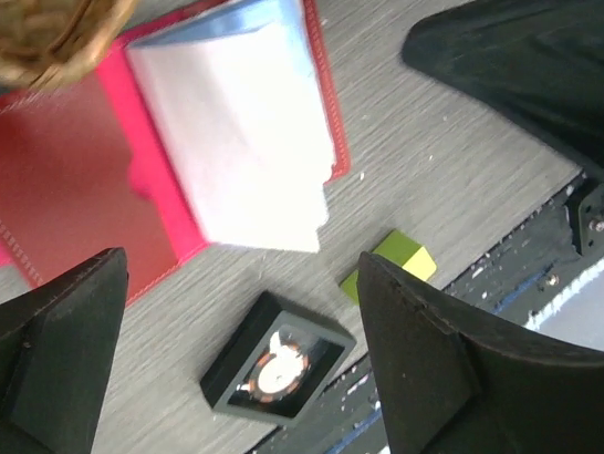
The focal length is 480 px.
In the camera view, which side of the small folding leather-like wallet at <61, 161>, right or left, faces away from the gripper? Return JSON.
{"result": "left"}
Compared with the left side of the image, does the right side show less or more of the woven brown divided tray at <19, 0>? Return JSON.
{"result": "less"}
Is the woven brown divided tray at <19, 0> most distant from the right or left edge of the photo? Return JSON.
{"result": "right"}
